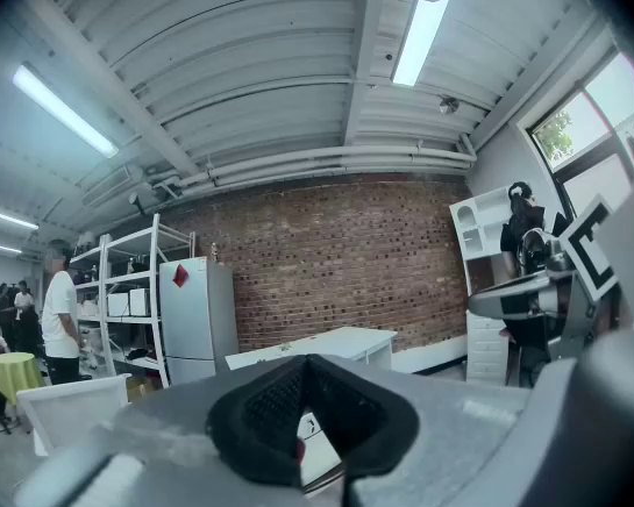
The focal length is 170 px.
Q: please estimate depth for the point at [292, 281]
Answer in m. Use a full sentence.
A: From where the picture was taken, the point at [292, 281] is about 1.83 m away.
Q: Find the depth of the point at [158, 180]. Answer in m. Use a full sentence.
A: Along the camera's viewing axis, the point at [158, 180] is 1.59 m out.
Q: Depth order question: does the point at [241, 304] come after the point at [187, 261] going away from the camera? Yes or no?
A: yes
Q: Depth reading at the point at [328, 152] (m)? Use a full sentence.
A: Measured from the camera, the point at [328, 152] is 1.71 m away.
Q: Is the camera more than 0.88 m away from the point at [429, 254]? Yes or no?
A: yes
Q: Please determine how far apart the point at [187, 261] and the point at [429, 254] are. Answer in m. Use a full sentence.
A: The distance from the point at [187, 261] to the point at [429, 254] is 2.52 m.
